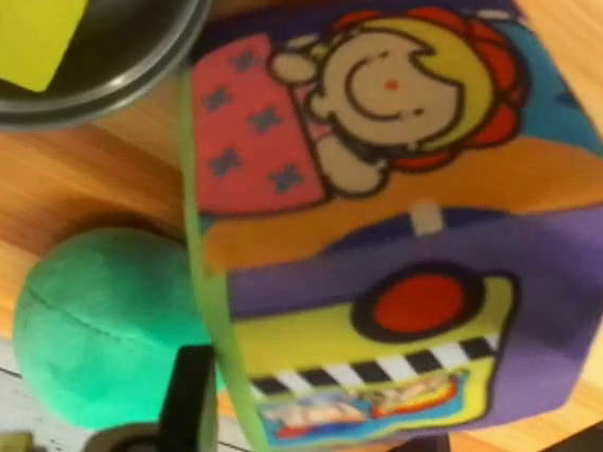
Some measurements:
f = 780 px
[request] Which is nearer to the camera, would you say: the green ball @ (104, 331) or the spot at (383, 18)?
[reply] The spot at (383, 18).
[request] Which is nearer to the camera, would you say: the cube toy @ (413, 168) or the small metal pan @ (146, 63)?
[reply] The cube toy.
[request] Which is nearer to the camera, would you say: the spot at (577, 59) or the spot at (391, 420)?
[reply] The spot at (391, 420).
